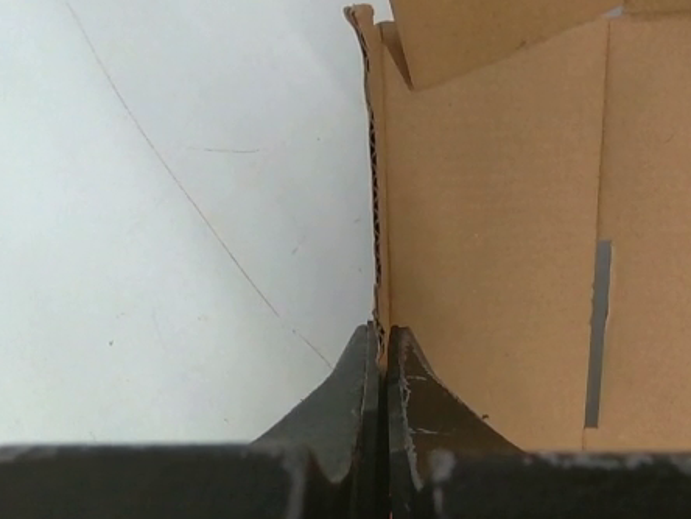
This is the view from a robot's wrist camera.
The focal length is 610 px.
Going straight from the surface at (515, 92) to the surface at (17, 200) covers 236 millimetres.
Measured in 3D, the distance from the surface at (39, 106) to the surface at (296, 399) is 185 millimetres.
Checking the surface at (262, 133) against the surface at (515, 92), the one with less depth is the surface at (515, 92).
